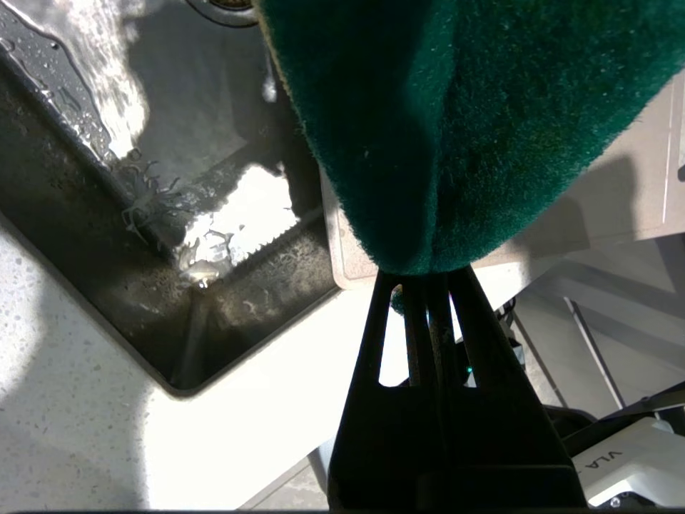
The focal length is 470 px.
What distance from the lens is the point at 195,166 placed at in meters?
0.52

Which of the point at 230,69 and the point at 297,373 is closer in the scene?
the point at 297,373

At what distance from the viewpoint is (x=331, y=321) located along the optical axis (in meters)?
0.37

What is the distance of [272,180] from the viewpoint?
54.8cm

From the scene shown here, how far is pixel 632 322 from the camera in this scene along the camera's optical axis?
0.70 meters

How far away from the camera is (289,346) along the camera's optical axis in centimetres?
36.3

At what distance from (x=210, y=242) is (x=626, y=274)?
0.57 meters

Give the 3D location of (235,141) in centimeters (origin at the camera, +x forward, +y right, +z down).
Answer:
(53.0, -11.8, -12.8)

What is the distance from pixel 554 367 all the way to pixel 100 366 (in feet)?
3.75

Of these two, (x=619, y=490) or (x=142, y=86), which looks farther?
(x=142, y=86)

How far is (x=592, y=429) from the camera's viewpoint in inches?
17.21

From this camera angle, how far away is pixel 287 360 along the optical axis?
1.195 ft

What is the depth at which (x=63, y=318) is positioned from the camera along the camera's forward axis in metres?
0.33

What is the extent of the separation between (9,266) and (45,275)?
20 mm

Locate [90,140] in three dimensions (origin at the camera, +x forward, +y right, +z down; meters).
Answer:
(0.490, -0.252, -0.116)

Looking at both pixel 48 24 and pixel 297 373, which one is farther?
pixel 48 24

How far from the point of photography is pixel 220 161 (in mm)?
530

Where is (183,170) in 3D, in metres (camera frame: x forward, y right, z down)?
(0.521, -0.171, -0.094)

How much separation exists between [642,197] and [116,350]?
462 millimetres

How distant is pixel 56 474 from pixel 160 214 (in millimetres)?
268

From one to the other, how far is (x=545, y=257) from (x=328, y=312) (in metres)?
0.20
